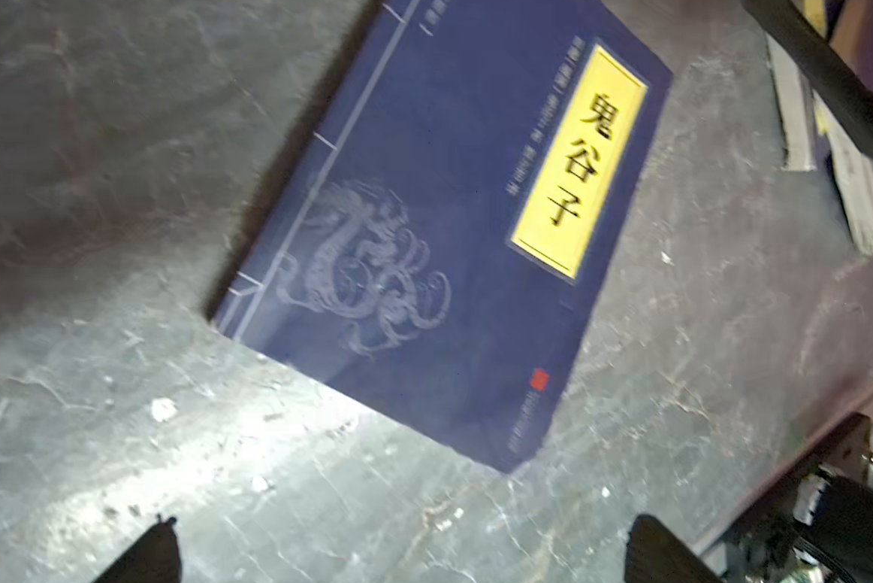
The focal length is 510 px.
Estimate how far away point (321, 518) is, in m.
0.196
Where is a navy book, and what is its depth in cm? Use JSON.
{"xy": [421, 274], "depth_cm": 19.1}
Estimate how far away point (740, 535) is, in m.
0.347
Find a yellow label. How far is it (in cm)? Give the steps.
Position in the image: (552, 234)
Edge pixels: (541, 261), (621, 65)
Size in the image = sqrt((621 - 541)**2 + (261 - 65)**2) = 212 px
Real size ~ 9.1 cm
Depth = focal length * real size / size in the image = 510 * 9.1 / 212 = 21.9 cm
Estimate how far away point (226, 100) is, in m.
0.161
